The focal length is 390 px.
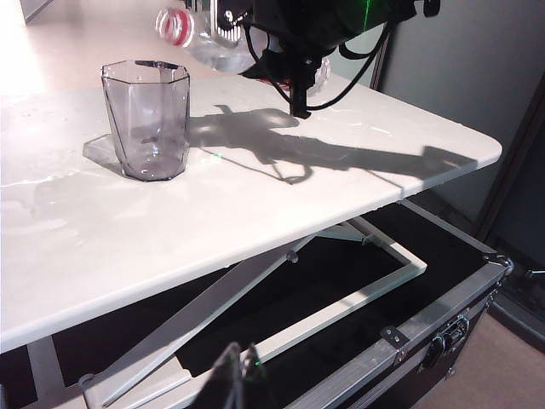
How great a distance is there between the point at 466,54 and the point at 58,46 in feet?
12.024

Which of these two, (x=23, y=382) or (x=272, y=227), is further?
(x=23, y=382)

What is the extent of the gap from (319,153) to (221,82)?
317 mm

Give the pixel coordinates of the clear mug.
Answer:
[146, 119]

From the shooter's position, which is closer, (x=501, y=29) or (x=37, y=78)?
(x=501, y=29)

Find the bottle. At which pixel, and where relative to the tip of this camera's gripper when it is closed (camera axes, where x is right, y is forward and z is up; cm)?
(205,38), offset (-6.5, 29.2, 20.4)

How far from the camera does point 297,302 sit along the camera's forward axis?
61.2 centimetres

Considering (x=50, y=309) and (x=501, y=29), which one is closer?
(x=50, y=309)

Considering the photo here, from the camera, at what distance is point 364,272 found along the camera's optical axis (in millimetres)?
685

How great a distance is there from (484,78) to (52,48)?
3700 millimetres

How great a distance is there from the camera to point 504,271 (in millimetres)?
739

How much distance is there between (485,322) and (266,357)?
3.111ft

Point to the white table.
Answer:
[358, 163]

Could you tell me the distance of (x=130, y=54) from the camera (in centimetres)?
351.9

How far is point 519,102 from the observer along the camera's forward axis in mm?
1061

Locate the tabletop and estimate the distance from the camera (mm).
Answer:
(34, 182), 384 mm

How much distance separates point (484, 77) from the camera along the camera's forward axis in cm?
114.4

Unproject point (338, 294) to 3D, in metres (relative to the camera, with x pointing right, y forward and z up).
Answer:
(0.096, 0.634, -0.146)

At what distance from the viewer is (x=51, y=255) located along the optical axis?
0.302 meters

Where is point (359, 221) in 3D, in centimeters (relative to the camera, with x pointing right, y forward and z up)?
(16.4, 79.3, -3.2)

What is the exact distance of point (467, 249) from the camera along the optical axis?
0.785 m
